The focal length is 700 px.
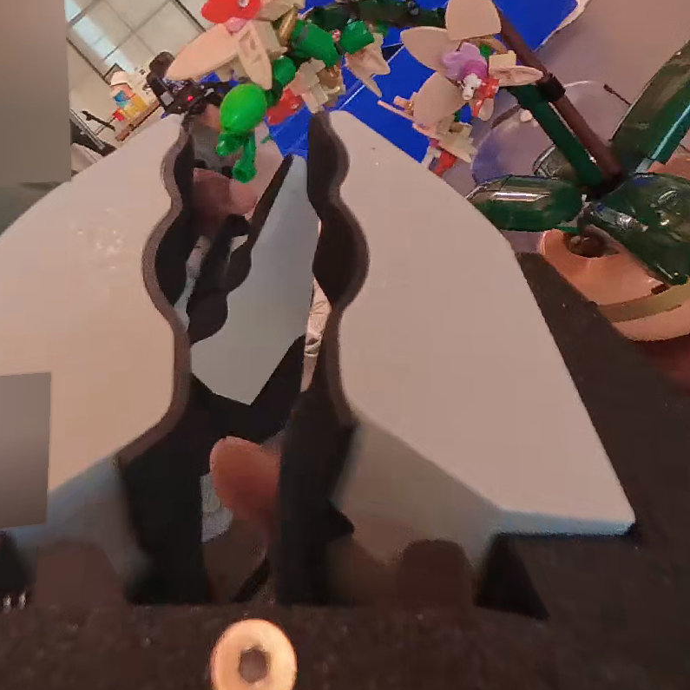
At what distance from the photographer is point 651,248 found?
8.69 inches

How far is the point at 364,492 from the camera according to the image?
7.6 cm

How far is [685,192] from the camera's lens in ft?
0.735

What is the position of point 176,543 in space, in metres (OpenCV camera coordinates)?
(-0.058, 0.061, 0.247)

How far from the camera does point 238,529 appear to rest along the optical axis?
37.7cm

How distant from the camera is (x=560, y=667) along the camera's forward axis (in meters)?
0.058

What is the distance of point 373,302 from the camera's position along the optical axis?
3.42 inches

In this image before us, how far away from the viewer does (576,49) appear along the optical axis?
1.977 feet

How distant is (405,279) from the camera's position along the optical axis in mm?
90

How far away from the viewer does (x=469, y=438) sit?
0.247 feet
